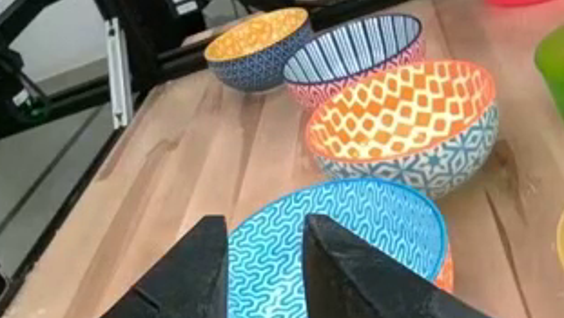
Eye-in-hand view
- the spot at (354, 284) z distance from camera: 81 mm.
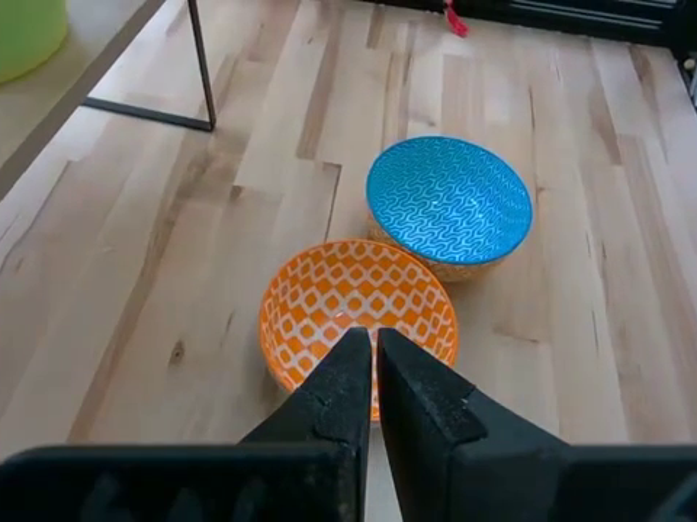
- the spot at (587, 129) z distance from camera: 492 mm.
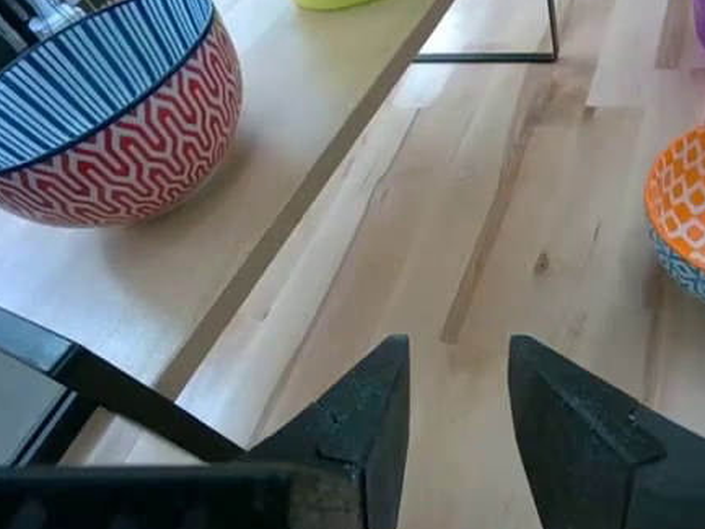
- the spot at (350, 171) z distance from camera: 446 mm.
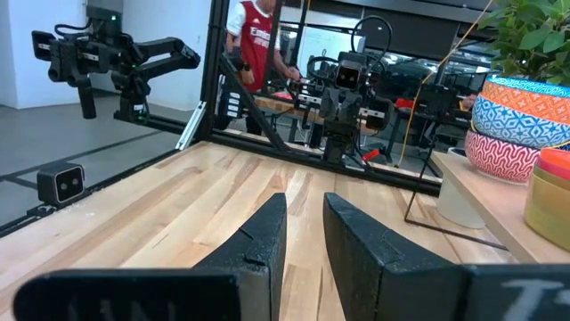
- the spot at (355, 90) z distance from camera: 562 mm.
